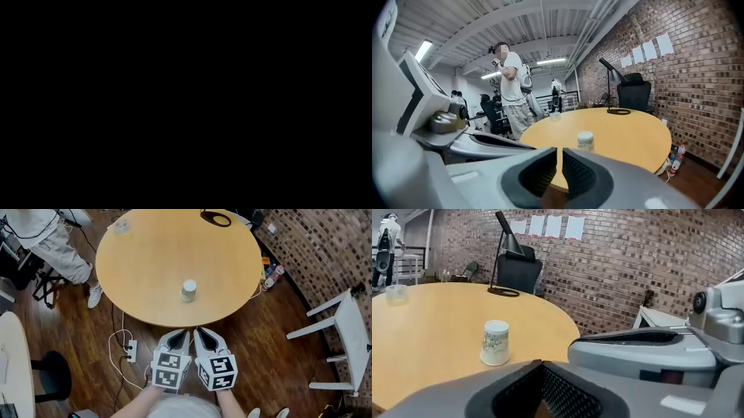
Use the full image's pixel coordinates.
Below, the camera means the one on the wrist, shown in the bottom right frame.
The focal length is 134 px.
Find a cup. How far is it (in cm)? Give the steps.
Position in the image: (495, 342)
Endpoints: (483, 343), (509, 343)
Apparent size = 509 - 483 = 26 px
Actual size ≈ 5.9 cm
Depth = focal length · actual size / apparent size = 134 · 5.9 / 26 = 30.4 cm
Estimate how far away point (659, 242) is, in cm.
118.2
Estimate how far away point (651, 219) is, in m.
1.17
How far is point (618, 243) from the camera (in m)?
1.40
